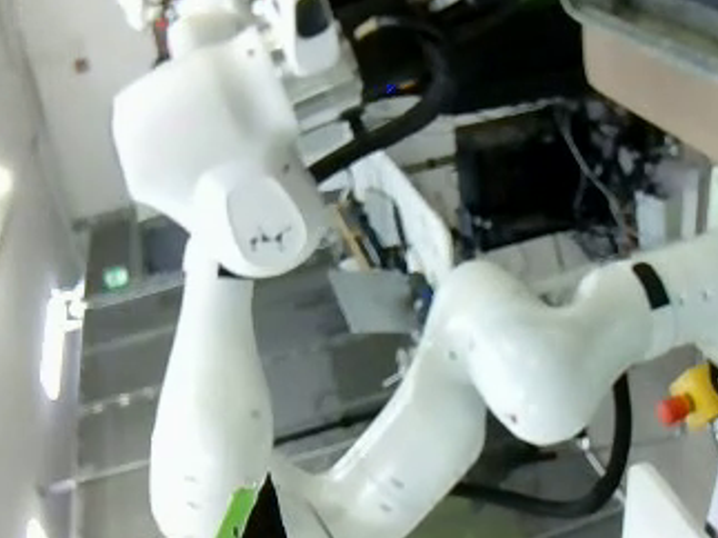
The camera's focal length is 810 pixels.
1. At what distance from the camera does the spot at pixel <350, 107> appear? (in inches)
approx. 22.5in
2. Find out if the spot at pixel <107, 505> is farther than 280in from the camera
no
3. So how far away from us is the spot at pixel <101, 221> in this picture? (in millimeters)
approx. 6171mm
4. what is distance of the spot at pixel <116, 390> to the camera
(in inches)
approx. 175.2in
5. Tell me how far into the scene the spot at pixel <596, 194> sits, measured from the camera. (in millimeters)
approx. 2869mm
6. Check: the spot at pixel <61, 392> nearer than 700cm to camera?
yes
